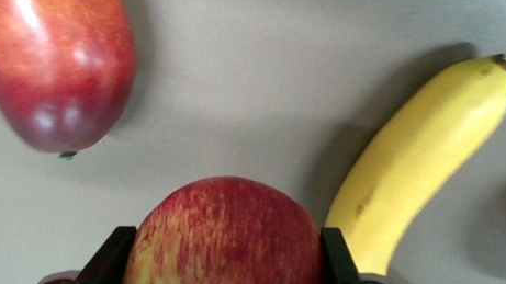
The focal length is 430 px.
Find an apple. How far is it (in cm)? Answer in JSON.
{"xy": [222, 269], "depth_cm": 11.9}
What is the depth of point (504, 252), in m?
0.276
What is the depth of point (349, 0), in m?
0.219
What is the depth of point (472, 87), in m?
0.203
